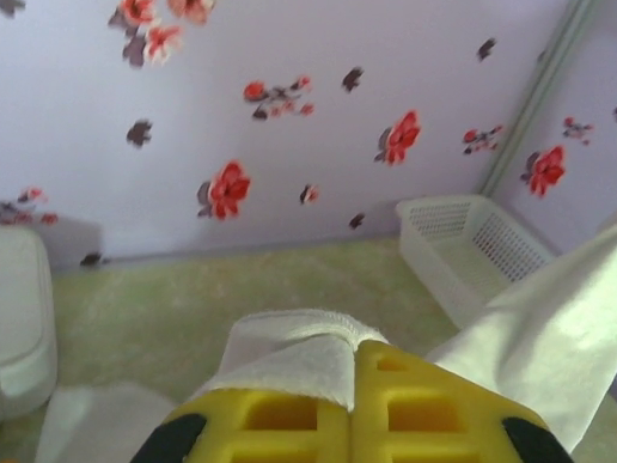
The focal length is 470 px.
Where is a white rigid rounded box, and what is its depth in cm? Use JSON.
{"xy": [8, 327], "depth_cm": 50.5}
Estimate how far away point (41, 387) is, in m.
0.517
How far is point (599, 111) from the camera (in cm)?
86.5
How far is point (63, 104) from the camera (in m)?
0.590
